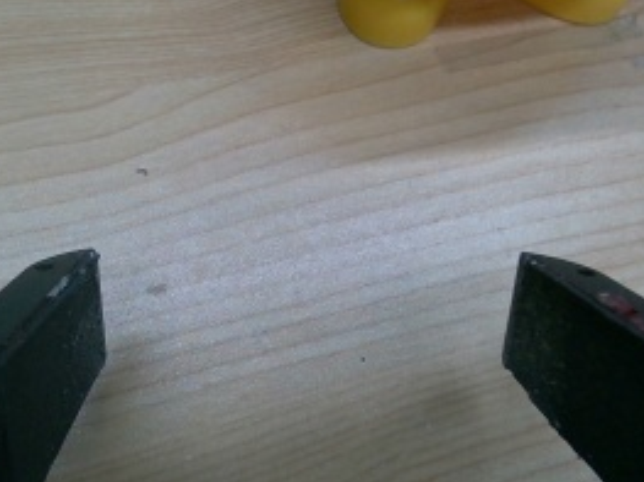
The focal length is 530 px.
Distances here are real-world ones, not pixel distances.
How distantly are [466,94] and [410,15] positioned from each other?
0.026m

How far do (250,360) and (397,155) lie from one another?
0.064 m

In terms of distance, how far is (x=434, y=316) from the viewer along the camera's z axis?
0.392 feet

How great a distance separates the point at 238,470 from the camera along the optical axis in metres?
0.098

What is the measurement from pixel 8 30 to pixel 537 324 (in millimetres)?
147

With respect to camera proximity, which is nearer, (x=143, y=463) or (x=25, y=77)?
(x=143, y=463)

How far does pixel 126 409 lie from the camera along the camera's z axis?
99 mm

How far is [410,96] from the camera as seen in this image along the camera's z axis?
0.483 ft

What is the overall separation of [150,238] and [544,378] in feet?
0.269

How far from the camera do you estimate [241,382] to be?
0.106m

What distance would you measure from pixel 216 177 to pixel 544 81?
96 millimetres

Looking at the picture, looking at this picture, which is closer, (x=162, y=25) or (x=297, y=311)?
(x=297, y=311)

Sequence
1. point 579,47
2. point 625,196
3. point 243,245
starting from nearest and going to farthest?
point 243,245 → point 625,196 → point 579,47

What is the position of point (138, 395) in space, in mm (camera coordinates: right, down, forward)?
(-36, 31, 101)

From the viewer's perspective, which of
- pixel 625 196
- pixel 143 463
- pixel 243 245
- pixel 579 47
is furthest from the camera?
pixel 579 47

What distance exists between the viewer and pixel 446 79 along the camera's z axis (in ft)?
0.499

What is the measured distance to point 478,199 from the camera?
0.444 feet

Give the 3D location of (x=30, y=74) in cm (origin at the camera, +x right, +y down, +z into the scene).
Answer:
(-7.6, -4.4, 13.1)

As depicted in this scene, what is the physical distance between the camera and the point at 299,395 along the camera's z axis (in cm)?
10.7

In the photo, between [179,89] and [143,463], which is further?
[179,89]

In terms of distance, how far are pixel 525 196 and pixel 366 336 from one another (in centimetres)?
5.6

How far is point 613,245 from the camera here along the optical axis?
136 millimetres

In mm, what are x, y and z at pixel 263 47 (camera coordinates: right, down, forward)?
(-17, -54, 147)
